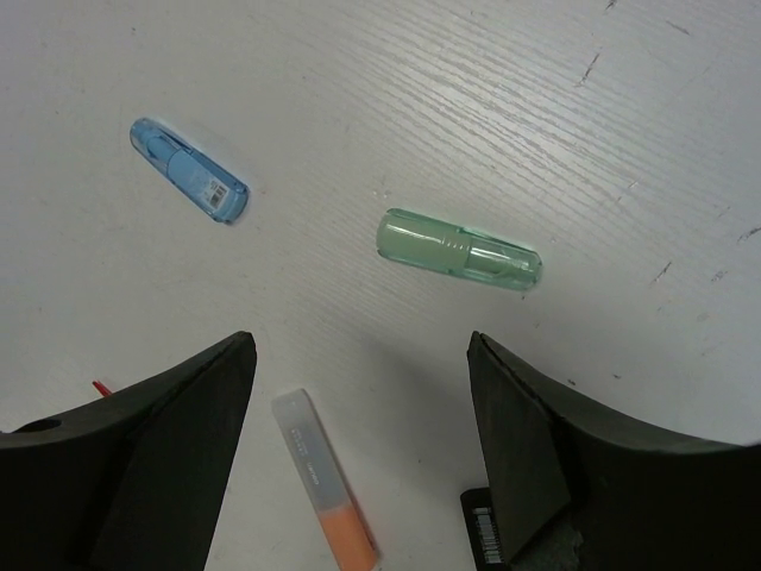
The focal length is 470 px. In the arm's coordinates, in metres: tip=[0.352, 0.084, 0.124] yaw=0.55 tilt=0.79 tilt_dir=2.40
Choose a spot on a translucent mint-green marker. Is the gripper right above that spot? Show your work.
Translucent mint-green marker: pixel (410, 238)
Spot straight below the gripper: (424, 296)
Offset right in the image ≈ -0.005 m
Offset up in the image ≈ 0.031 m
Image right, in the arm's axes = (cos(yaw), sin(yaw)) = (cos(0.55), sin(0.55)) = (0.853, 0.523)
Image up, in the arm's axes = (-sin(yaw), cos(yaw)) = (-0.523, 0.853)
Move = offset right × image right + offset up × image up = -0.005 × (0.853, 0.523) + 0.031 × (-0.523, 0.853) = (-0.020, 0.024) m
New position = tip + move = (0.352, 0.084) + (-0.020, 0.024) = (0.332, 0.108) m
Length of the move = √((-0.020)² + 0.024²) = 0.031 m
Lined up (within 0.02 m)? 0.031 ≥ 0.02, so no
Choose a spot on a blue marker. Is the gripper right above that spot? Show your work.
Blue marker: pixel (215, 190)
Spot straight below the gripper: (424, 296)
Offset right in the image ≈ -0.121 m
Offset up in the image ≈ 0.058 m
Image right, in the arm's axes = (cos(yaw), sin(yaw)) = (cos(0.55), sin(0.55)) = (0.853, 0.523)
Image up, in the arm's axes = (-sin(yaw), cos(yaw)) = (-0.523, 0.853)
Move = offset right × image right + offset up × image up = -0.121 × (0.853, 0.523) + 0.058 × (-0.523, 0.853) = (-0.134, -0.014) m
New position = tip + move = (0.352, 0.084) + (-0.134, -0.014) = (0.218, 0.070) m
Length of the move = √((-0.134)² + (-0.014)²) = 0.135 m
Lined up (within 0.02 m)? 0.135 ≥ 0.02, so no
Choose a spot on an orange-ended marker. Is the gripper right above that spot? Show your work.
Orange-ended marker: pixel (350, 544)
Spot straight below the gripper: (424, 296)
Offset right in the image ≈ -0.038 m
Offset up in the image ≈ -0.150 m
Image right, in the arm's axes = (cos(yaw), sin(yaw)) = (cos(0.55), sin(0.55)) = (0.853, 0.523)
Image up, in the arm's axes = (-sin(yaw), cos(yaw)) = (-0.523, 0.853)
Move = offset right × image right + offset up × image up = -0.038 × (0.853, 0.523) + (-0.150) × (-0.523, 0.853) = (0.046, -0.148) m
New position = tip + move = (0.352, 0.084) + (0.046, -0.148) = (0.398, -0.064) m
Length of the move = √(0.046² + (-0.148)²) = 0.155 m
Lined up (within 0.02 m)? 0.155 ≥ 0.02, so no
